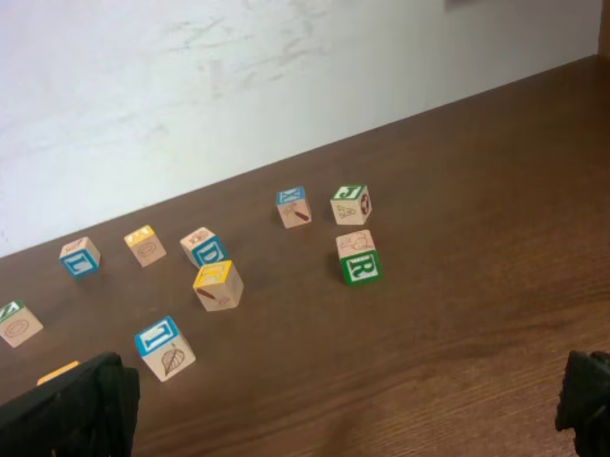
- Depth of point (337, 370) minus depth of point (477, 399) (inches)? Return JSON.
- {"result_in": 1.8}
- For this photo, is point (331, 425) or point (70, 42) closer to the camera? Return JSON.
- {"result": "point (331, 425)"}
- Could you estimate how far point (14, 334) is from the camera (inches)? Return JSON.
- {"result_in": 16.5}
